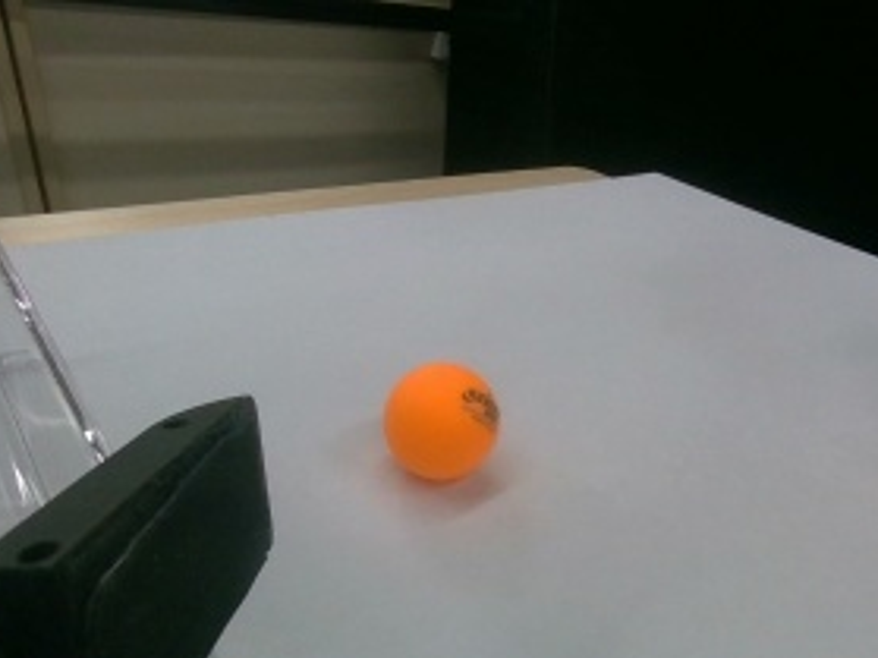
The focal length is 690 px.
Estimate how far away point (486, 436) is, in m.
0.225
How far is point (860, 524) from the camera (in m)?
0.255
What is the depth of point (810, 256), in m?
0.524
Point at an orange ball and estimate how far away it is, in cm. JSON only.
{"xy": [442, 414], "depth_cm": 21.9}
